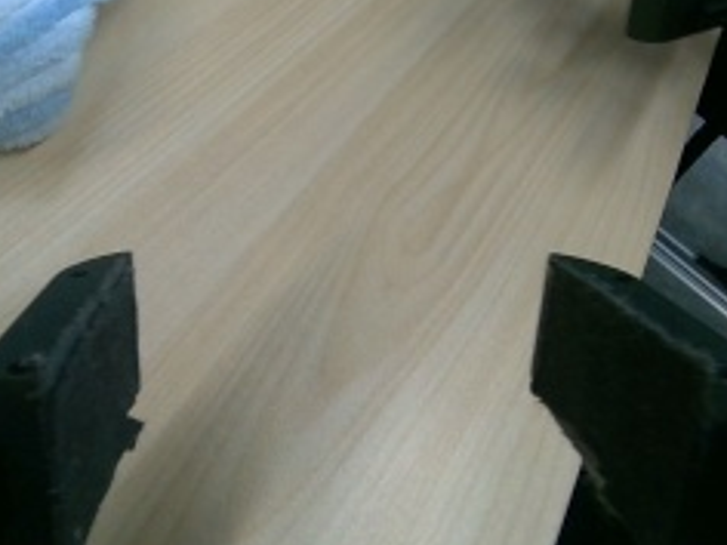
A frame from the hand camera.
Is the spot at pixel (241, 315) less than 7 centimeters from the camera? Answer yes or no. no
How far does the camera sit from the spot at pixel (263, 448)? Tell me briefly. Roughly 15.2 centimeters.
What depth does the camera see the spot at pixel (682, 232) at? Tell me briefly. Close to 135.4 centimeters.
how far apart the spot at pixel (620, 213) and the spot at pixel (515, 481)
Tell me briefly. About 12.1 centimeters apart.
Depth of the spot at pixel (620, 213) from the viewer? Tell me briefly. About 25.7 centimeters.
